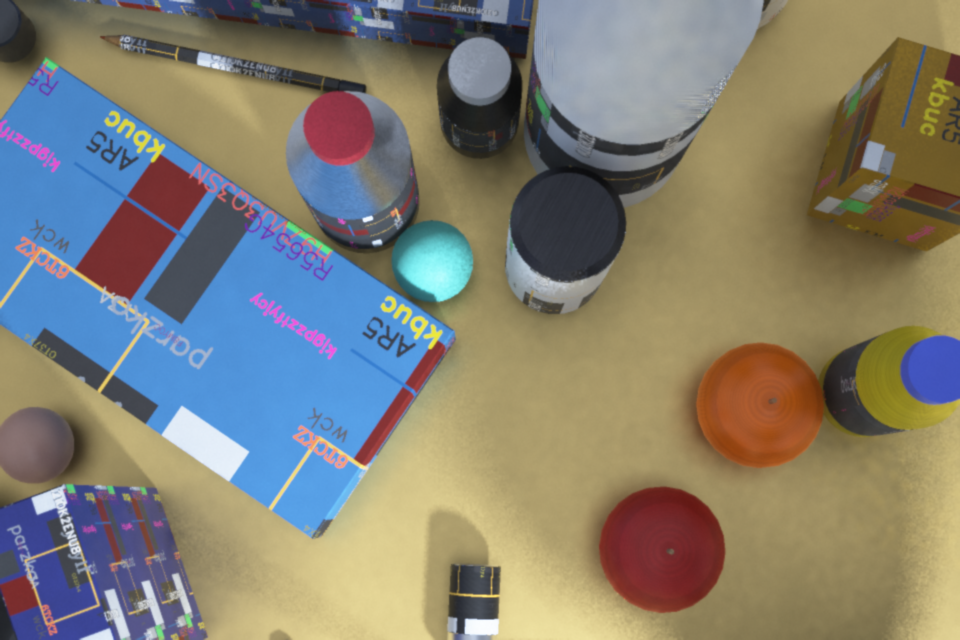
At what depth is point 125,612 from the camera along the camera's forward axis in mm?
658

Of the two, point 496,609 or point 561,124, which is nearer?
point 561,124

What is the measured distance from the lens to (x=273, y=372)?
0.779 metres

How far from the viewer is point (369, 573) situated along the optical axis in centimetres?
81.4

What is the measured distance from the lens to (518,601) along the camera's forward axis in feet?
2.666

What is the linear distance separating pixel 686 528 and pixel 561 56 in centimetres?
26.4

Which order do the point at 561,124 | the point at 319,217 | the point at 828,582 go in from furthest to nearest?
the point at 828,582 → the point at 319,217 → the point at 561,124

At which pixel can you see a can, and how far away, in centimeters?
(563, 238), 69.9 centimeters

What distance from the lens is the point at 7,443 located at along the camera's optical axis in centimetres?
78.4

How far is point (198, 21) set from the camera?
849 mm

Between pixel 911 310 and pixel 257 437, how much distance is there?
353mm

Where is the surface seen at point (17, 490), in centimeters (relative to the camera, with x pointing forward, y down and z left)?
(81.9, 9.0, 24.5)

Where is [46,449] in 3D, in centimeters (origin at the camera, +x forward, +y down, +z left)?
(78.5, 6.6, 22.0)

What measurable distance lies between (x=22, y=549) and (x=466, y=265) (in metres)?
0.275

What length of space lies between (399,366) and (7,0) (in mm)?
287

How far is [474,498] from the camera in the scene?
0.819m

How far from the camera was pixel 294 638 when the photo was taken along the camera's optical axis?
810mm

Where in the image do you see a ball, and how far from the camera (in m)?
(35, 445), 0.783 m

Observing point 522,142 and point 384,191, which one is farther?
point 522,142
